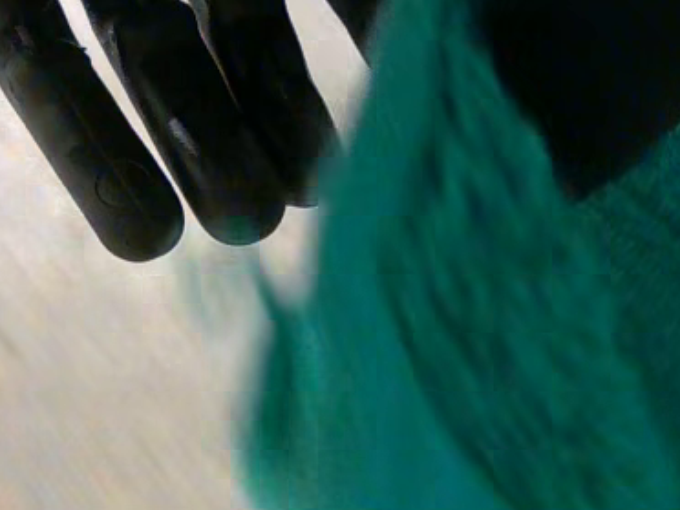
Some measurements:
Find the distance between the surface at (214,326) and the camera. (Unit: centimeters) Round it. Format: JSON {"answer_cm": 56}
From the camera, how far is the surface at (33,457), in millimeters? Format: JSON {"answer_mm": 531}
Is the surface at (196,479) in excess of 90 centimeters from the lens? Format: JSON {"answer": false}
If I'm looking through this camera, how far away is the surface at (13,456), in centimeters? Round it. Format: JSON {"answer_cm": 53}
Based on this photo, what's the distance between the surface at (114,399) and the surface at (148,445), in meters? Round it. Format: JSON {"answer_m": 0.05}
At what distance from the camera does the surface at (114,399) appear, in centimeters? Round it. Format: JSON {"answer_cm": 54}
